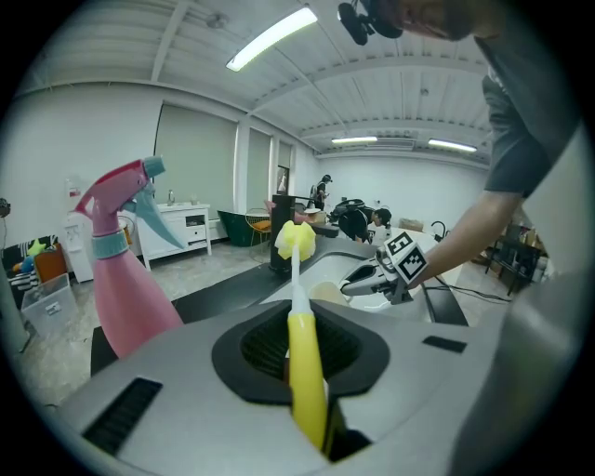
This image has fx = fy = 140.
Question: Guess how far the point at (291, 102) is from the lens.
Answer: 2.22 meters or so.

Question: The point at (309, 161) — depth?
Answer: Approximately 4.56 meters.

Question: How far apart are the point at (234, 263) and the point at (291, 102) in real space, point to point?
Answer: It's about 3.20 meters.

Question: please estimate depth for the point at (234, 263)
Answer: Estimated at 1.90 meters.

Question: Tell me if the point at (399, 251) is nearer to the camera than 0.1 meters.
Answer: No

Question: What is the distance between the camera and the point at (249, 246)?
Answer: It's 2.58 meters away.

